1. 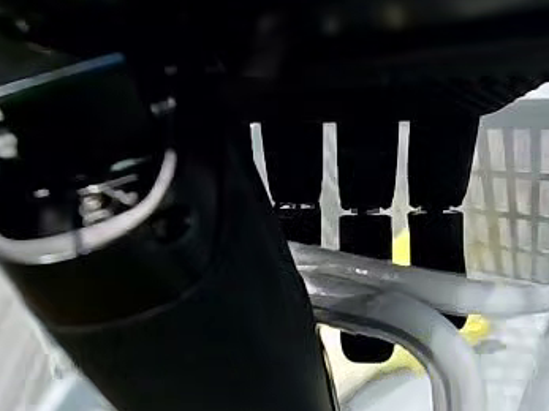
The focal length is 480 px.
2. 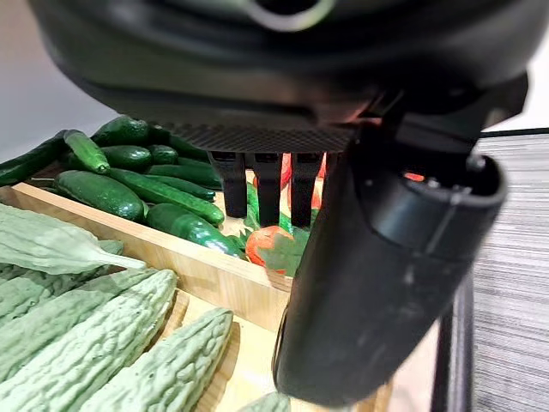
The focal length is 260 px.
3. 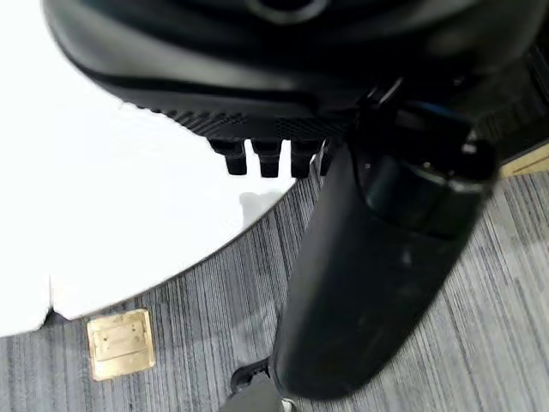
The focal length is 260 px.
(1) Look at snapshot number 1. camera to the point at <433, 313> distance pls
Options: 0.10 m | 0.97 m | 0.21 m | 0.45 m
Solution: 0.10 m
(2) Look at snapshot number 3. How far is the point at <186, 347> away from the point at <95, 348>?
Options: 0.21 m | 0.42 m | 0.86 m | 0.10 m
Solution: 0.21 m
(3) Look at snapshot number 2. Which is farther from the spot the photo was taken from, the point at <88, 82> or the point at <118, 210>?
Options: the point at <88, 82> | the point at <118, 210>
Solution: the point at <118, 210>
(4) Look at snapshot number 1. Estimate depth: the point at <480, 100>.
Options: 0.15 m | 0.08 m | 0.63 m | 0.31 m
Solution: 0.08 m
